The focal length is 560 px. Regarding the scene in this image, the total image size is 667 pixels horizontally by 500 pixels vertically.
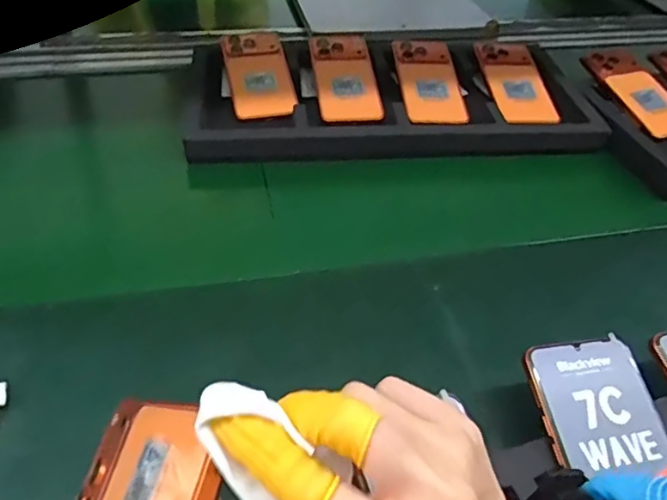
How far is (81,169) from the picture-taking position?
1264 mm

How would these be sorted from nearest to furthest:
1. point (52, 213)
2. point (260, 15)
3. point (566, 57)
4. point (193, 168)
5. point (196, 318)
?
1. point (196, 318)
2. point (193, 168)
3. point (566, 57)
4. point (52, 213)
5. point (260, 15)

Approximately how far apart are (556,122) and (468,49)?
6.00 inches

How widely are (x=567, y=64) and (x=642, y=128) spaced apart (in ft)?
0.446

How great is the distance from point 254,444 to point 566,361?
246 mm

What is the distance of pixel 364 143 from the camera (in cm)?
60.9

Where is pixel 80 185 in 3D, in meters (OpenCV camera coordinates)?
(-0.581, -0.147, 1.277)

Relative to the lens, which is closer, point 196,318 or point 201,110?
point 196,318

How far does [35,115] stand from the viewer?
3.916ft

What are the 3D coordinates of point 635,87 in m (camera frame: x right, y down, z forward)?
(0.367, -0.198, 0.675)

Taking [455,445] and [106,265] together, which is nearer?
[455,445]

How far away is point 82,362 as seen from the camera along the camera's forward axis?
1.257 ft

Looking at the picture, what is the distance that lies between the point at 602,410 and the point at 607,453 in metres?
0.026

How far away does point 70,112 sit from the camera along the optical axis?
1.207m

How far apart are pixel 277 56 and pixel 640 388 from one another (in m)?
0.534

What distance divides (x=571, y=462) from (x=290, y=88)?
1.613ft

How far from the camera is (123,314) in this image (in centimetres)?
40.2

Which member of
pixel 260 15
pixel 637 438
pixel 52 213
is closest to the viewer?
pixel 637 438

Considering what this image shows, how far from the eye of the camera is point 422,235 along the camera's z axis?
67.1 centimetres

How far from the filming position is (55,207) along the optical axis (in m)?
1.286

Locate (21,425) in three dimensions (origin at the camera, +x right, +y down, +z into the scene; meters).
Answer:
(-0.202, 0.113, 0.359)

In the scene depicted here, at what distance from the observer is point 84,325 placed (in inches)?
15.71

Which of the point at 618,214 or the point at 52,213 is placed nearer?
the point at 618,214
